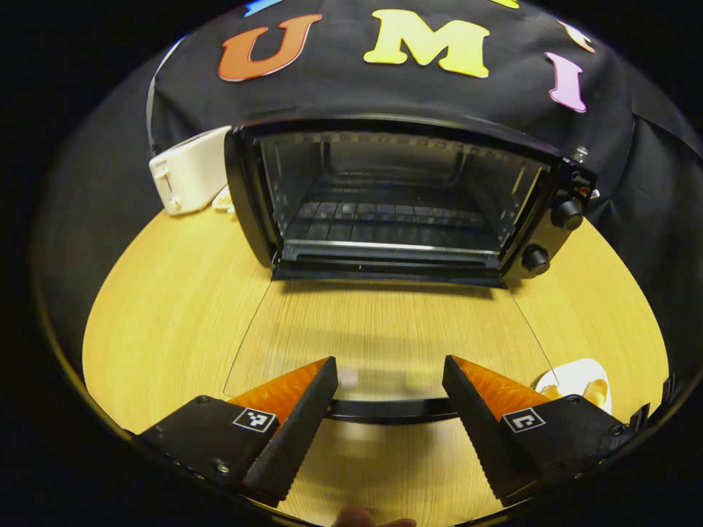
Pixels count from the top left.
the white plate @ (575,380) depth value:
11.7 cm
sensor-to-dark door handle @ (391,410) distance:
12.5 cm
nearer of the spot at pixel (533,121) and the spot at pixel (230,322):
the spot at pixel (230,322)
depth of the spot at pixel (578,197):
12.0 cm
